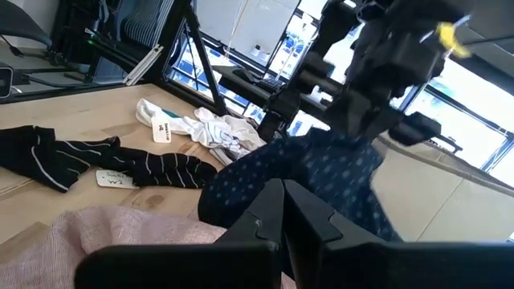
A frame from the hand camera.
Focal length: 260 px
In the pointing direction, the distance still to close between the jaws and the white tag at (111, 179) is 19.8 centimeters.
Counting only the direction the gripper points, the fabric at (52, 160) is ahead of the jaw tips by 18.0 centimeters.
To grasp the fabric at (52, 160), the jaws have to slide left.
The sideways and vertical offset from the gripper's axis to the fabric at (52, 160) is 25.7 centimeters to the left and 6.8 centimeters down.
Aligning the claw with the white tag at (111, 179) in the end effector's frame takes 20.5 centimeters to the left and 10.1 centimeters down.
